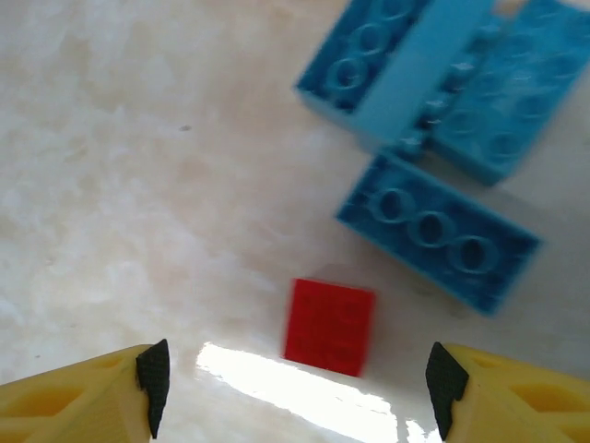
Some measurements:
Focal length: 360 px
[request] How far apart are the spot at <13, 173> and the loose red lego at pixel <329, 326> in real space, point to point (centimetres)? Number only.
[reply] 20.8
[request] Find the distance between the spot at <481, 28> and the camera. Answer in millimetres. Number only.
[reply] 121
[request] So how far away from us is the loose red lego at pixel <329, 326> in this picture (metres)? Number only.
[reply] 0.136
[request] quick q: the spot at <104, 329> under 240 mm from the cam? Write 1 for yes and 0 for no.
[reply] 1
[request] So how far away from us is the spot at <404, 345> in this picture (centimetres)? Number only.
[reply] 14.6
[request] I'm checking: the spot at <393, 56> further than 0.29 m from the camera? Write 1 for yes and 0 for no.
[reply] 0
